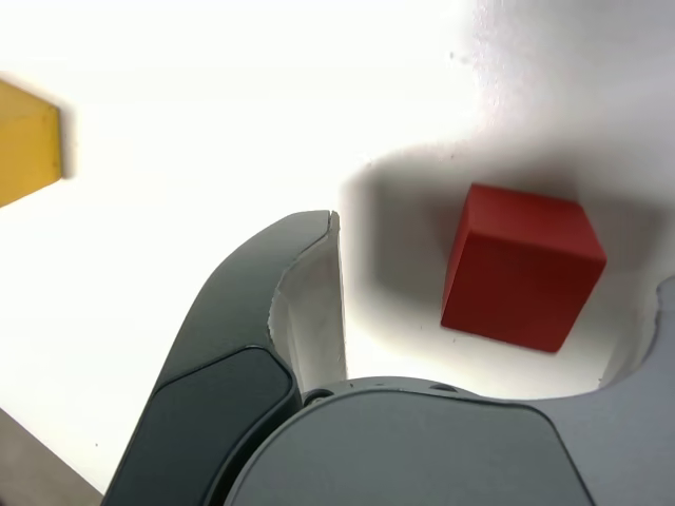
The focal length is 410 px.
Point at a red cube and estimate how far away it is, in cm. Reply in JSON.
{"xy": [522, 265], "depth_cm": 12.4}
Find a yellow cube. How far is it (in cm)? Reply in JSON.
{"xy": [27, 142], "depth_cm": 18.7}
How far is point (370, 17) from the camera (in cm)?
13.7
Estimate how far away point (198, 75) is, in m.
0.165
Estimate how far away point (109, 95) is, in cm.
18.1
